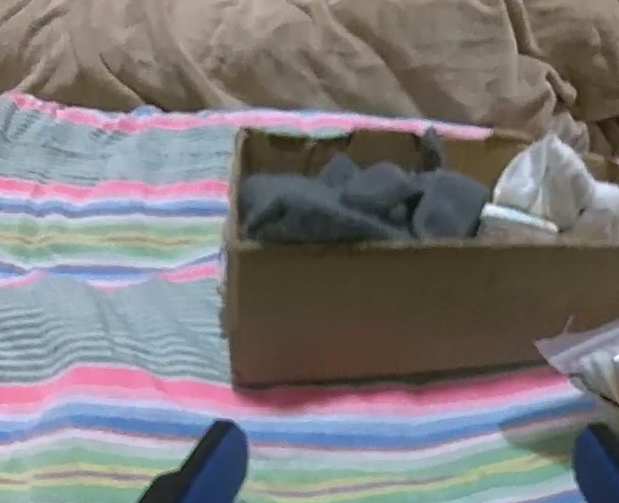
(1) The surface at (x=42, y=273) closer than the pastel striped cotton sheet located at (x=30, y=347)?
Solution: no
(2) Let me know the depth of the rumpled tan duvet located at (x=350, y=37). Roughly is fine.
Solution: I'd estimate 41 cm.
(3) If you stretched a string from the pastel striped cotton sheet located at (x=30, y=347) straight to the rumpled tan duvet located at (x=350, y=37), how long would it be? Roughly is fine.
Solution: About 36 cm apart.
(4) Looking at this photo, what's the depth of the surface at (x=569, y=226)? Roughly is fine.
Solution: It's about 25 cm away.
